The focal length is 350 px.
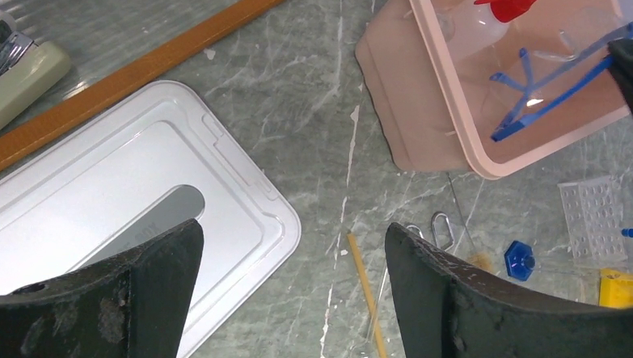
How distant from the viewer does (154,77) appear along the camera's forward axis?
323mm

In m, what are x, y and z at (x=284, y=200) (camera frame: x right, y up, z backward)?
(-0.034, -0.022, -0.365)

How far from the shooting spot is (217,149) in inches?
13.42

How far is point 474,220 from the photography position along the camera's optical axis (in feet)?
1.573

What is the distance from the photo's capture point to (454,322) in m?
0.080

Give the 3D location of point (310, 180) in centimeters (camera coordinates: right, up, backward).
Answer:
(-0.7, -0.2, -39.1)

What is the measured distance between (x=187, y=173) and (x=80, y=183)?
88mm

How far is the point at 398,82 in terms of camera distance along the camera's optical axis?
1.200 feet

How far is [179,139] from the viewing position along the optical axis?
1.073 ft

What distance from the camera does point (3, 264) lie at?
263mm

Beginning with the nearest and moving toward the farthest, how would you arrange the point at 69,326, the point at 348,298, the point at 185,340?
the point at 69,326, the point at 185,340, the point at 348,298

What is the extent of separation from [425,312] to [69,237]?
301 mm

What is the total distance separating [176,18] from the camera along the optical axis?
1.155 ft

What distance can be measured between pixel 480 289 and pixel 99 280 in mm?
88

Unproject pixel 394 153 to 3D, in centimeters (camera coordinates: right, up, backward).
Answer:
(9.3, 3.1, -42.4)

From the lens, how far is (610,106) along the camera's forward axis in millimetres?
405

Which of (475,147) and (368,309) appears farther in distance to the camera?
(368,309)

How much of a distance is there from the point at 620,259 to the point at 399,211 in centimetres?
38.8

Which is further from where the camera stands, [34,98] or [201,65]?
[201,65]

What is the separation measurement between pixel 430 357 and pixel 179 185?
0.923ft

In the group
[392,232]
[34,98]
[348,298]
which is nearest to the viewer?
[392,232]

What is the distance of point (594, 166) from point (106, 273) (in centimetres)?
73.9
